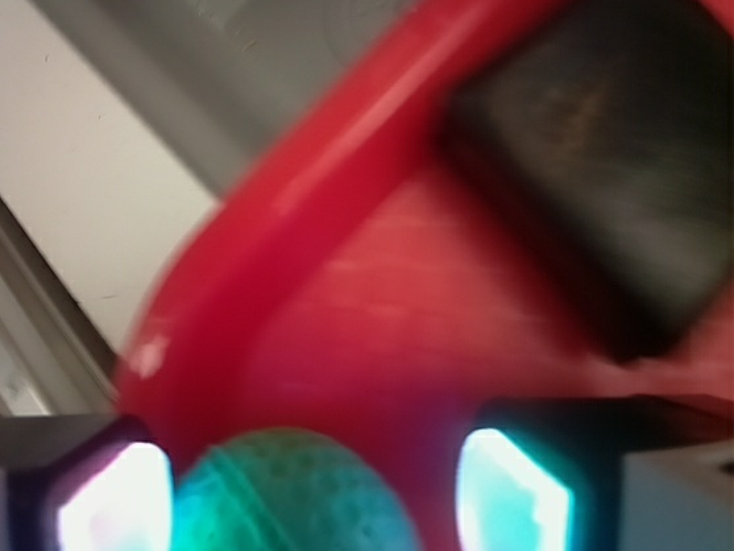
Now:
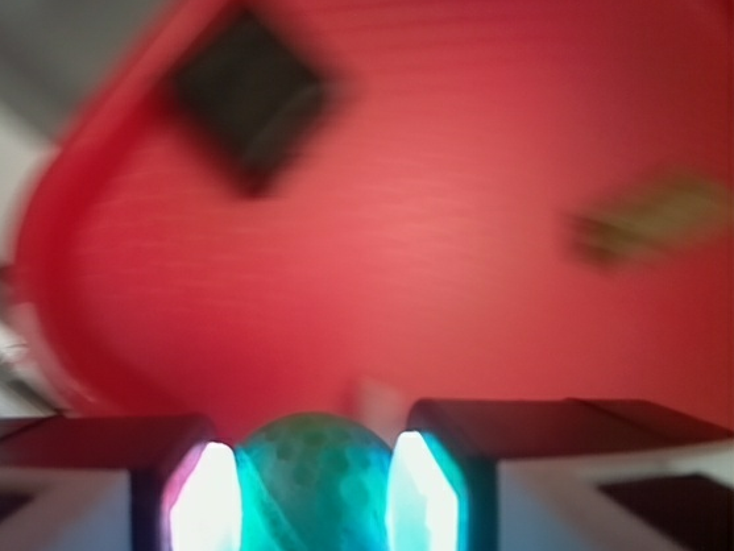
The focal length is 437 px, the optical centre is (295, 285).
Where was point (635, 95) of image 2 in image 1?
out of view
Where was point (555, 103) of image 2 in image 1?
out of view
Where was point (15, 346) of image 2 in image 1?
hidden
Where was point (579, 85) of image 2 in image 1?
out of view
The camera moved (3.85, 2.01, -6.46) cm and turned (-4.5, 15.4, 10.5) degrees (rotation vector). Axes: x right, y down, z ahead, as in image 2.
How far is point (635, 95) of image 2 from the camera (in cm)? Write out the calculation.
In image 1: out of view, so can't triangulate
Depth ≈ 15.1 cm
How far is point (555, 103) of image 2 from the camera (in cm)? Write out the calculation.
In image 1: out of view, so can't triangulate
Depth ≈ 15.1 cm
